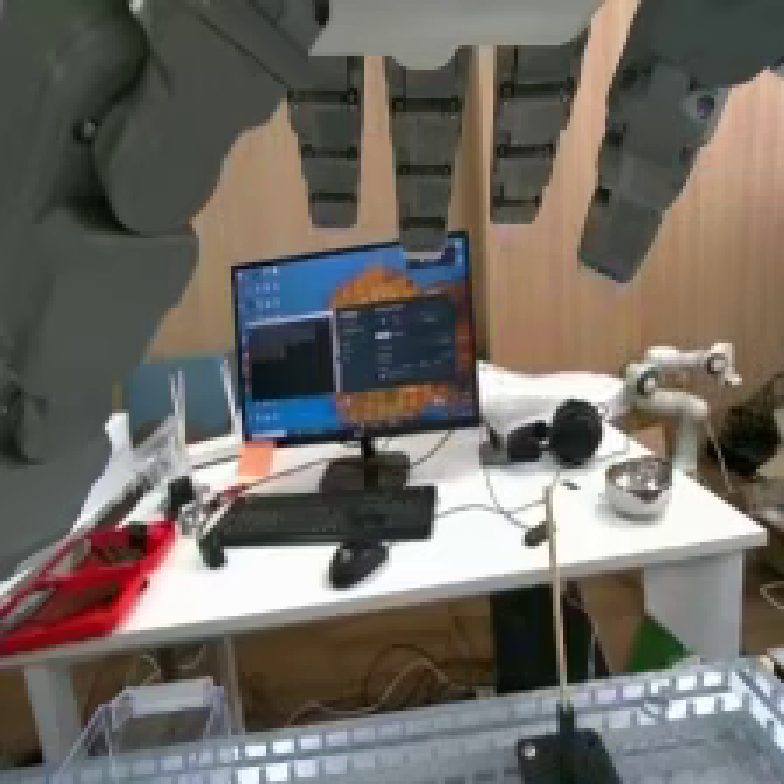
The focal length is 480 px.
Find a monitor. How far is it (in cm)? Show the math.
Location: (372, 341)
Edges: (240, 351), (474, 332)
Apparent size = √((474 − 240)² + (351 − 332)²) = 235 px
Real size ≈ 53.7 cm
Distance from the camera = focal length × real size / apparent size = 480 × 53.7 / 235 = 109.7 cm
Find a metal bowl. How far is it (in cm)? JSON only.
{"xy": [642, 488], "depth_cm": 82.2}
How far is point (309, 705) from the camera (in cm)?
167.2
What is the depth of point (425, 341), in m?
1.061
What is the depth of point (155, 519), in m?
1.063
